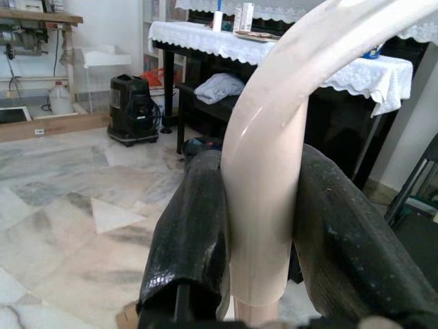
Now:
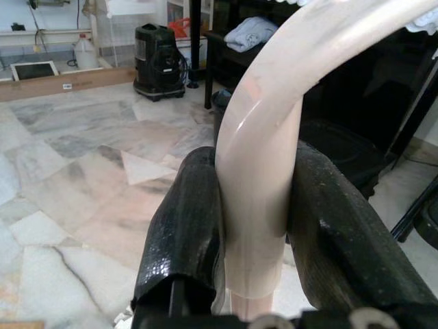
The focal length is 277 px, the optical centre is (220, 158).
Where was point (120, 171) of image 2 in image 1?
[88, 219]
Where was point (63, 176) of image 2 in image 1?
[27, 226]
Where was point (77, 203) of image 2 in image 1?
[40, 255]
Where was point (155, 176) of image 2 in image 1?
[125, 223]
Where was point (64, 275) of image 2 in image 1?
out of view
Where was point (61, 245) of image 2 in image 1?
[18, 303]
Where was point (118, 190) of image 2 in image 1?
[85, 239]
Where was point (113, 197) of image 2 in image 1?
[80, 247]
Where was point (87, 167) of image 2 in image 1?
[54, 216]
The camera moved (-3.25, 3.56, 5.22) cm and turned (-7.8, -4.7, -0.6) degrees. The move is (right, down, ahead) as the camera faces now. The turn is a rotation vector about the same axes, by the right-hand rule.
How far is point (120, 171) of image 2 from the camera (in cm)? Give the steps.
Match in image 1: (88, 219)
Lens distortion: small
Without the rotation = (88, 219) rotated by (7.8, 4.7, 0.6) degrees = (117, 178)
Parallax in y = 178 − 171 = 7 px, too small to triangulate
Depth ≈ 118.8 cm
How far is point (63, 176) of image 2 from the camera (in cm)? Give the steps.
Match in image 1: (27, 226)
Lens distortion: small
Without the rotation = (27, 226) rotated by (7.8, 4.7, 0.6) degrees = (62, 183)
Parallax in y = 183 − 176 = 7 px, too small to triangulate
Depth ≈ 113.7 cm
